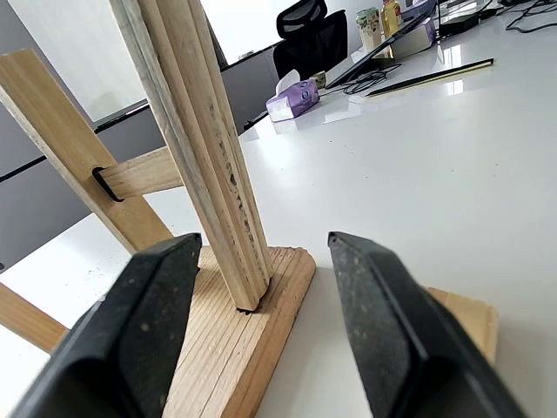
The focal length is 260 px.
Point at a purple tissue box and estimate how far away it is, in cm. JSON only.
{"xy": [300, 96], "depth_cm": 70.3}
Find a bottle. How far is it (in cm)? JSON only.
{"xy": [392, 17], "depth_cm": 95.3}
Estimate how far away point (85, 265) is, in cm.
46.0
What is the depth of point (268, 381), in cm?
16.1
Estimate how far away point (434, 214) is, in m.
0.217
